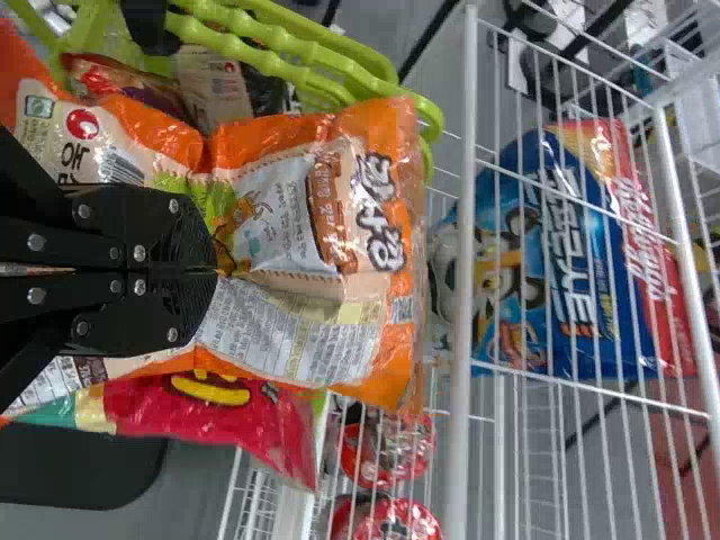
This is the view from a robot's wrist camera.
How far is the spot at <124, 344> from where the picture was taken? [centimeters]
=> 12.4 centimeters
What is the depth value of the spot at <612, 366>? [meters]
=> 0.398 meters
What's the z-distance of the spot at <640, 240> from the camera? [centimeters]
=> 42.4 centimeters
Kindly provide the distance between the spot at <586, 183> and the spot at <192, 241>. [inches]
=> 16.0 inches
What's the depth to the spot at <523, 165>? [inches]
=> 18.4 inches
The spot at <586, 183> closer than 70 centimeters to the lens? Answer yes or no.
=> yes
